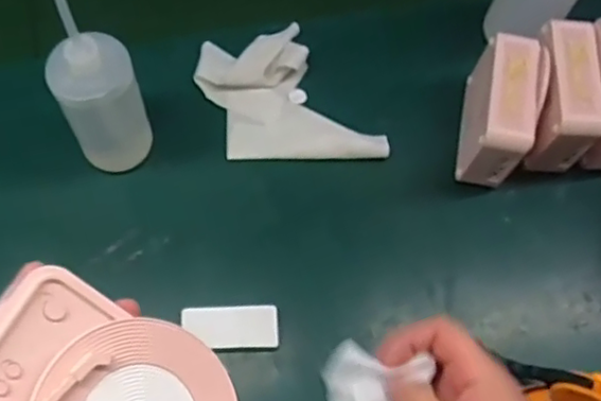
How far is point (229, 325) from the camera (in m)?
0.647
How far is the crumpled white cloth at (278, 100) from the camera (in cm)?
73.7
